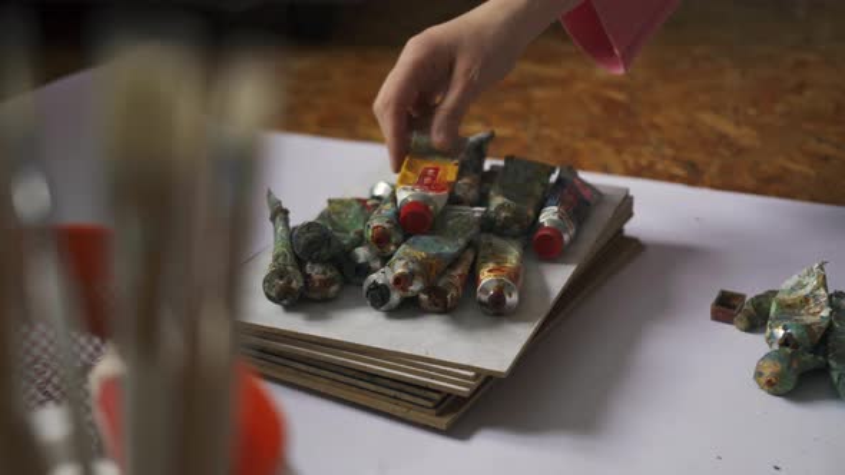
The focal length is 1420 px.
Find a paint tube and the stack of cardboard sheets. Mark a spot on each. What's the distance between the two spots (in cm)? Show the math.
Paint tube: pixel (281, 258), depth ≈ 103.7 cm
Stack of cardboard sheets: pixel (420, 339), depth ≈ 98.6 cm
Offset in the image plane ≈ 11.6 cm
Depth offset = 103.7 - 98.6 = 5.1 cm
Total distance = √(offset in the image plane² + depth offset²) = √(11.6² + 5.1²) = 12.7 cm
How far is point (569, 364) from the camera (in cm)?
102.6
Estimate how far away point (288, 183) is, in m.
1.315
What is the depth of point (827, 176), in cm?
134.2
